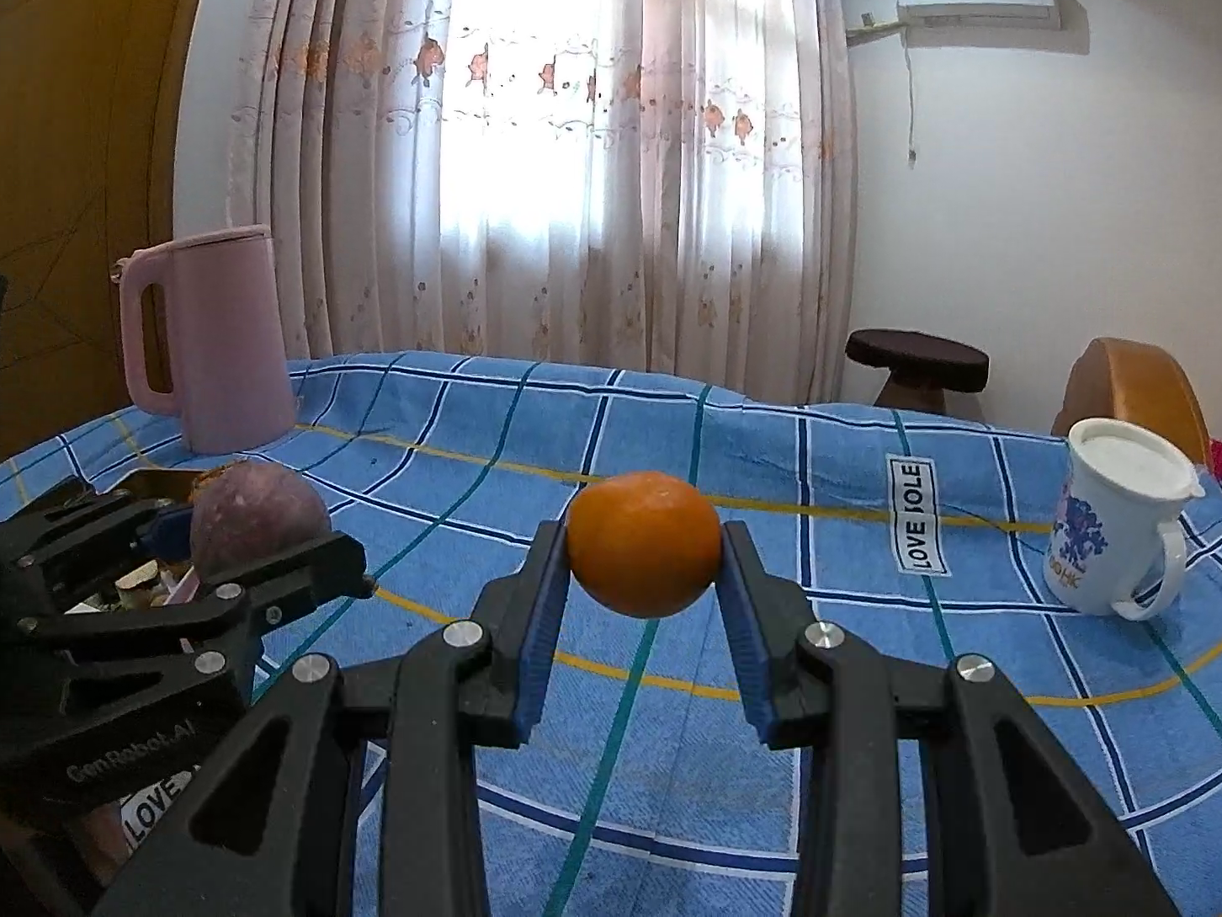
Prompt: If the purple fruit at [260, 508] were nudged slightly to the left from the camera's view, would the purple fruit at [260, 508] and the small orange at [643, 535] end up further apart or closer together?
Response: Further apart.

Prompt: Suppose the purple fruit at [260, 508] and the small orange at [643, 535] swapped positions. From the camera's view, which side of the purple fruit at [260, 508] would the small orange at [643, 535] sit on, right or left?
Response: Left.

